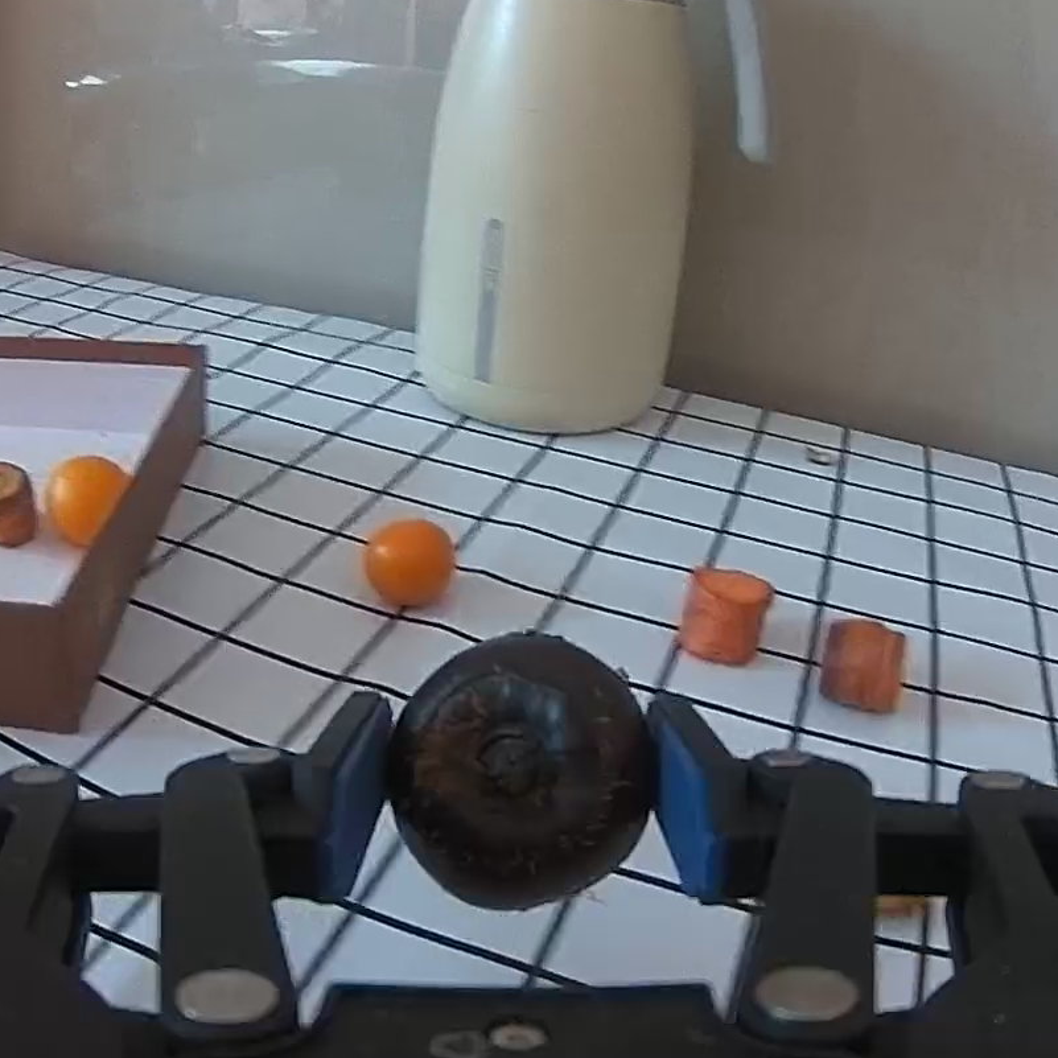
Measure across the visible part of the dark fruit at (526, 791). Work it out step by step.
Actual size ≈ 3.7 cm
Endpoints: (478, 645), (562, 897)
Size in pixels = √((562 − 478)² + (897 − 645)²) = 266 px
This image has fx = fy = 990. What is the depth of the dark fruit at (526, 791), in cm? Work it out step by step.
Depth = focal length × actual size / size in pixels = 990 × 3.7 / 266 = 13.8 cm
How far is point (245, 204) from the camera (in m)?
0.657
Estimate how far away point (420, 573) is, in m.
0.341
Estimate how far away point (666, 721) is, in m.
0.126
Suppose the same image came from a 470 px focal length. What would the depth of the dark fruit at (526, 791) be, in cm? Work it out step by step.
Depth = focal length × actual size / size in pixels = 470 × 3.7 / 266 = 6.5 cm
